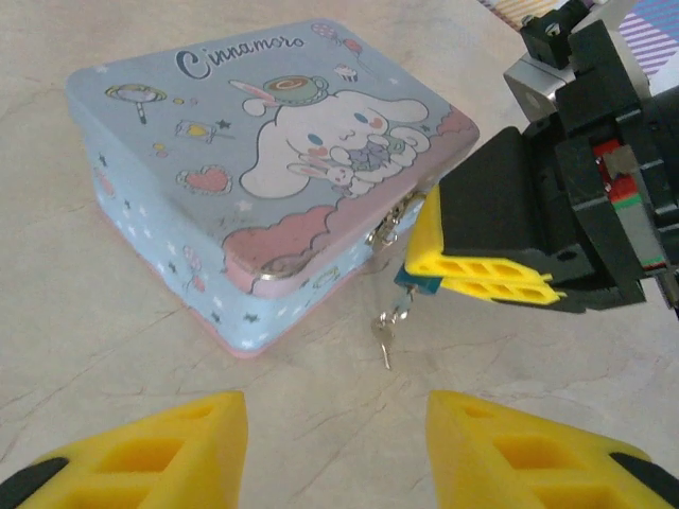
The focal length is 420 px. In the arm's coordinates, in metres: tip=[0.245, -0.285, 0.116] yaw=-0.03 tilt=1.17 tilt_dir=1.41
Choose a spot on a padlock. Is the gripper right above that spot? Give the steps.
Padlock: pixel (407, 281)
Where the gripper would land: (262, 496)
Gap right in the image ≈ 0.052 m
Gap up in the image ≈ 0.084 m
Image right, in the arm's axes = (cos(yaw), sin(yaw)) = (cos(-0.03), sin(-0.03)) = (1.000, -0.030)
Image up, in the arm's axes = (-sin(yaw), cos(yaw)) = (0.030, 1.000)
Move = gap right · image right + gap up · image up = 0.052 · (1.000, -0.030) + 0.084 · (0.030, 1.000) = (0.055, 0.082) m
New position = tip + move = (0.245, -0.285) + (0.055, 0.082) = (0.300, -0.203) m
Length of the move = √(0.055² + 0.082²) = 0.099 m
Lined up (within 0.02 m)? 0.099 ≥ 0.02, so no
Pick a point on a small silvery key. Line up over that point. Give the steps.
Small silvery key: pixel (384, 341)
Where the gripper would land: (262, 496)
Gap right in the image ≈ 0.057 m
Gap up in the image ≈ 0.076 m
Image right, in the arm's axes = (cos(yaw), sin(yaw)) = (cos(-0.03), sin(-0.03)) = (1.000, -0.030)
Image up, in the arm's axes = (-sin(yaw), cos(yaw)) = (0.030, 1.000)
Move = gap right · image right + gap up · image up = 0.057 · (1.000, -0.030) + 0.076 · (0.030, 1.000) = (0.059, 0.074) m
New position = tip + move = (0.245, -0.285) + (0.059, 0.074) = (0.304, -0.211) m
Length of the move = √(0.059² + 0.074²) = 0.095 m
Lined up to begin with (within 0.02 m)? 0.095 ≥ 0.02, so no
